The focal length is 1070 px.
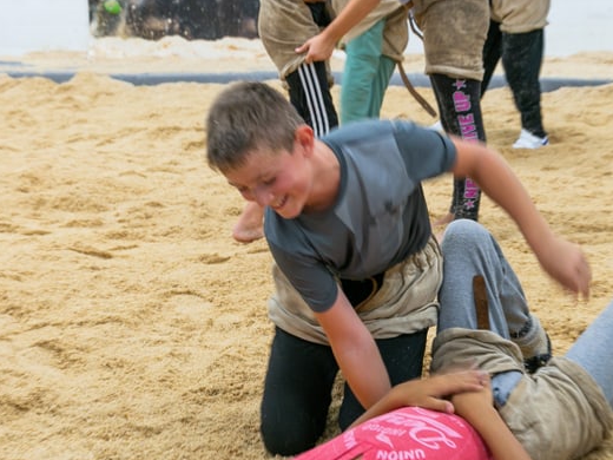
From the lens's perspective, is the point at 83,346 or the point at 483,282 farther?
the point at 83,346

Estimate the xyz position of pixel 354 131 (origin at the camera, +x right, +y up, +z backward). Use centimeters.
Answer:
(10, 21, -228)

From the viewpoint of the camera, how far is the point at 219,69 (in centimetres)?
814

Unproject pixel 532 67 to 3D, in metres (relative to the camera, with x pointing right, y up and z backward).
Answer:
(1.18, 0.85, -5.57)

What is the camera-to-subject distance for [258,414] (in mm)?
2713

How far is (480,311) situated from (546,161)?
3053 millimetres

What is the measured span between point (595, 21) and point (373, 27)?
169 inches

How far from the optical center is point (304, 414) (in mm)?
2486

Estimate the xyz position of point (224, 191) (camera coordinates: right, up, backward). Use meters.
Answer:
(-0.37, 0.17, -4.90)

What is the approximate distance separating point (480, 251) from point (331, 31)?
4.73 ft

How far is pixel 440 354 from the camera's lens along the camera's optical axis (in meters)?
2.38

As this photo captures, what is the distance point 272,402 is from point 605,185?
275cm

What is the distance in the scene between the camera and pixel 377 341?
2.49m

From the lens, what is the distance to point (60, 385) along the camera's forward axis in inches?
114

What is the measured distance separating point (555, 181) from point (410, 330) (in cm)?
263

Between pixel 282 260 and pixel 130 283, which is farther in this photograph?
pixel 130 283

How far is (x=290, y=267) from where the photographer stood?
2215mm

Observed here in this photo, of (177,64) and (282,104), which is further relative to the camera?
(177,64)

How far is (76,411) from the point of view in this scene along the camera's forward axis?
9.00ft

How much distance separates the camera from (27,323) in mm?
3313

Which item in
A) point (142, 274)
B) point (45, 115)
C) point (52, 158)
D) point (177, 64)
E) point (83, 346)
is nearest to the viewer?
point (83, 346)

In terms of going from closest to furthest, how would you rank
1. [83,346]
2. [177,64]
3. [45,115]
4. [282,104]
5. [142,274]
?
[282,104] < [83,346] < [142,274] < [45,115] < [177,64]

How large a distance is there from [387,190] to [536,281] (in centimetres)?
144
